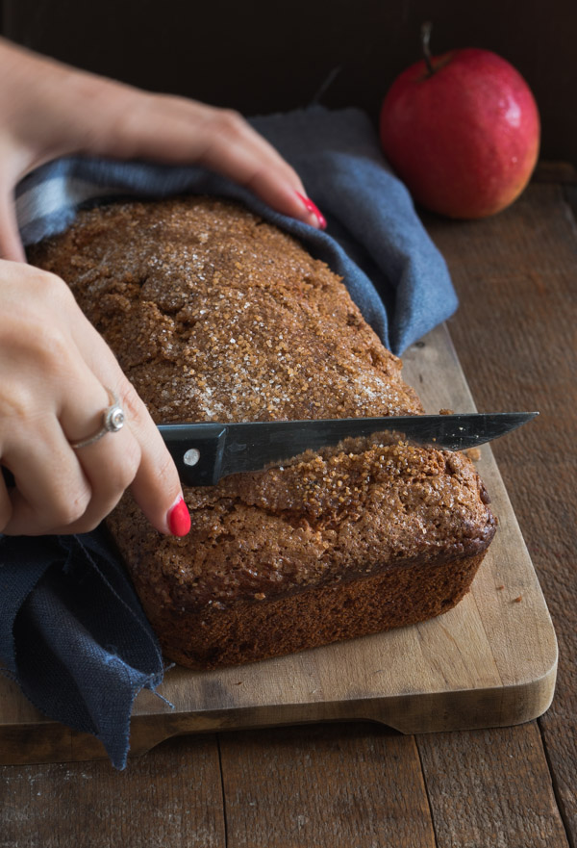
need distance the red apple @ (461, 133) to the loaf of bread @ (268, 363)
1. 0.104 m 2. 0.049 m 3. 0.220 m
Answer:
3.
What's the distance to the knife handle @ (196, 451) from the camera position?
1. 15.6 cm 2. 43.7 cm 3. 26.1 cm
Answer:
2.
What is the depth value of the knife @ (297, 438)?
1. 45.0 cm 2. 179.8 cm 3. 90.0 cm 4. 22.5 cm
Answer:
1.
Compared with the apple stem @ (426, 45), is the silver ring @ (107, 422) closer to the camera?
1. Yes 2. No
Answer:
1.
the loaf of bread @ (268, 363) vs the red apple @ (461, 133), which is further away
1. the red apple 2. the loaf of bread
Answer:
1.
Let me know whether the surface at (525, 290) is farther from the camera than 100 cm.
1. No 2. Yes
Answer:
1.
